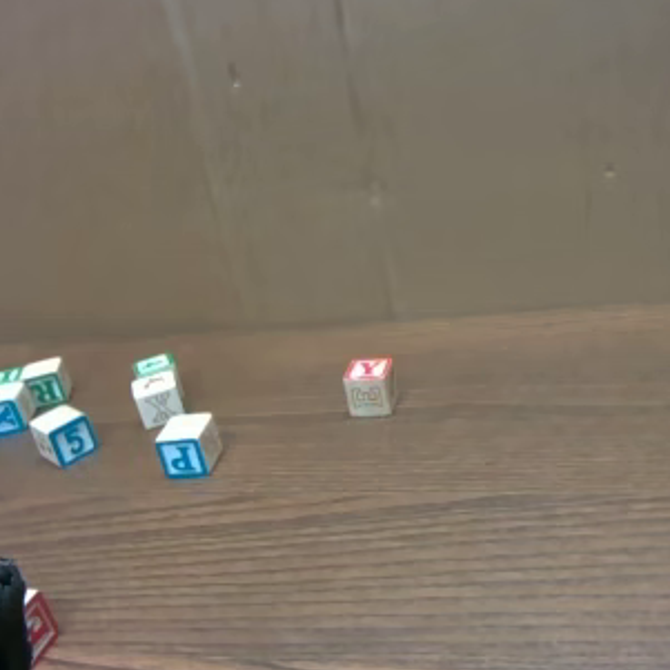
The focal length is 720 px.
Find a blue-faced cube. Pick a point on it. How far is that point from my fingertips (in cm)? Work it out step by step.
Where the fingertips would meet: pixel (406, 607), depth ≈ 9.5 cm
Blue-faced cube: pixel (65, 435), depth ≈ 50.6 cm
Forward = object depth - fingertip depth = 50.6 - 9.5 = 41.1 cm
Right of the fingertips ≈ -24.1 cm
Down from the fingertips ≈ 3.1 cm
Straight-line distance = √(forward² + right² + down²) = √(41.1² + (-24.1)² + 3.1²) = 47.7 cm
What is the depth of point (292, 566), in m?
0.381
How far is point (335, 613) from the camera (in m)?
0.347
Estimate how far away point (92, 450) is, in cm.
52.3
